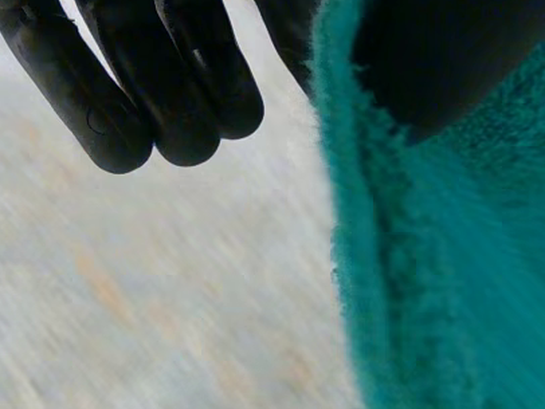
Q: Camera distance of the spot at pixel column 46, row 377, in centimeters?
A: 47.3 cm
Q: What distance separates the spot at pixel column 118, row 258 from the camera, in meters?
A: 0.488 m
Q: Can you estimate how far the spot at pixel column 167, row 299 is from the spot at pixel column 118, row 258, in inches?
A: 2.3 in
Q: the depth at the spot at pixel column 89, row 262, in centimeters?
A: 48.4 cm
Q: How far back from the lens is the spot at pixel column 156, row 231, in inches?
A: 19.4 in
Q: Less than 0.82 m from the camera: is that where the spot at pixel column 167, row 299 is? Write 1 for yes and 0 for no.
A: 1
